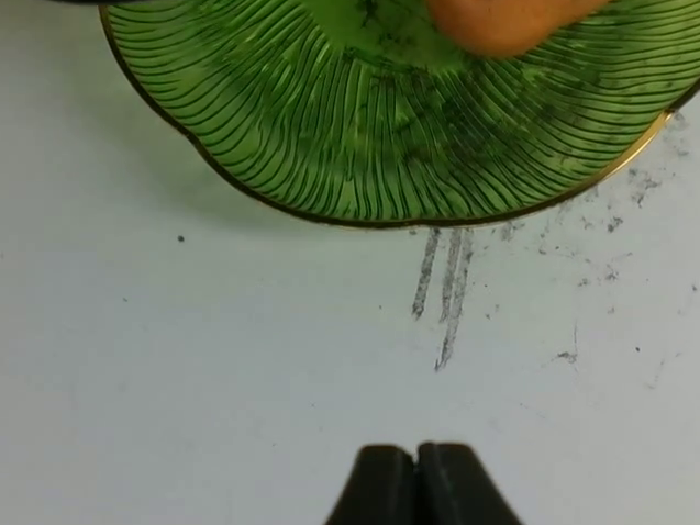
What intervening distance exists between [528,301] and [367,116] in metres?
0.096

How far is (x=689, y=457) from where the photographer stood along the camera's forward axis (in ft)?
1.169

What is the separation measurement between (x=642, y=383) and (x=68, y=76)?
10.53 inches

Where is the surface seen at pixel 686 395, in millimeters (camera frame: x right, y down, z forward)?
(123, 49, 360)

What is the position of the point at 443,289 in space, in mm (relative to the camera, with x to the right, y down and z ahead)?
(36, 10, 383)

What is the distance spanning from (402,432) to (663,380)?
0.098 meters

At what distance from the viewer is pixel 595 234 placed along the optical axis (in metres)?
0.376

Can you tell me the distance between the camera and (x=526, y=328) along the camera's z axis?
374 millimetres

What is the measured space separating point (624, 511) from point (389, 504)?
0.284 meters

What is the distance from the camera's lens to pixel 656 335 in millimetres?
366

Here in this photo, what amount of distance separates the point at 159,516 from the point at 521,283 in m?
0.165

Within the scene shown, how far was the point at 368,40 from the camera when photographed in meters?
0.403

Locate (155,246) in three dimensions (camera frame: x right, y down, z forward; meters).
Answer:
(-0.079, -0.006, 0.408)

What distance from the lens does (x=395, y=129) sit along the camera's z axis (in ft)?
1.286

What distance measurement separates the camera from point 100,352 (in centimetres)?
40.4

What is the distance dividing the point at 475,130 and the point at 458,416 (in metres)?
0.111

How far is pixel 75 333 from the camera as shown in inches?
16.05

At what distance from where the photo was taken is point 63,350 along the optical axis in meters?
0.407
